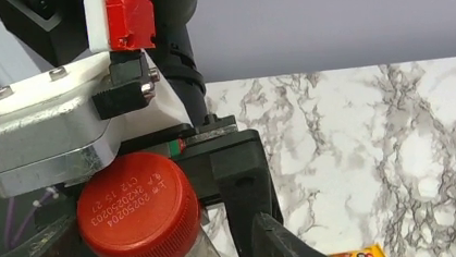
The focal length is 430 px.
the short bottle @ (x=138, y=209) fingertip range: 0.6 inches.
